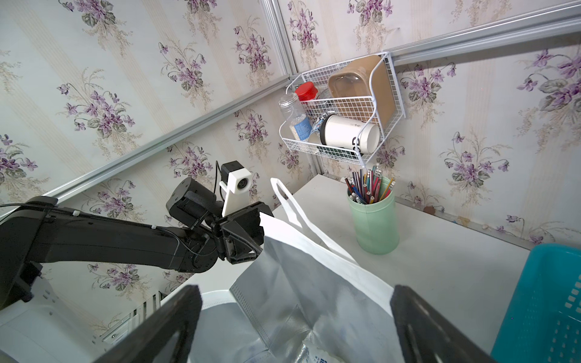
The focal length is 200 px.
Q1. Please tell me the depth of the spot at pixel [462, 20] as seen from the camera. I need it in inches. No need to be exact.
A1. 14 inches

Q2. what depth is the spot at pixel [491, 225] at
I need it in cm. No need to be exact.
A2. 48 centimeters

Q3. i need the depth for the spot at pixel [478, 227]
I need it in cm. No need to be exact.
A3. 50 centimeters

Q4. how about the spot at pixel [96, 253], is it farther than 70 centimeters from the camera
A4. Nope

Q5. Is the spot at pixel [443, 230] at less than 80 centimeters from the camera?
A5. Yep

